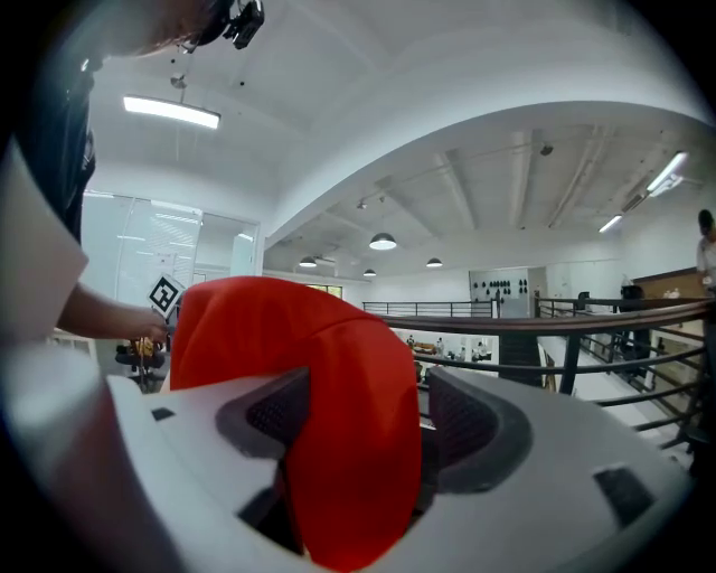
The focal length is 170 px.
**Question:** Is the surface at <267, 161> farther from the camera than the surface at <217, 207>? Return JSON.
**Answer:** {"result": true}

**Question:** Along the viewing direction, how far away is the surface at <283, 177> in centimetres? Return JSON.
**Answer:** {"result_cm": 269}

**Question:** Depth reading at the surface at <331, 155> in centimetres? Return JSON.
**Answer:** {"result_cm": 170}

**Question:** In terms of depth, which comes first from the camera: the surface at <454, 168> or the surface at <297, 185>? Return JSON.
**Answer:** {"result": "surface at <297, 185>"}

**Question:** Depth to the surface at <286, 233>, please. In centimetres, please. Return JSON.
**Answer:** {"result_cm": 274}

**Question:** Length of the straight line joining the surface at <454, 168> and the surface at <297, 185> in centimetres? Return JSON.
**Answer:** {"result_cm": 323}

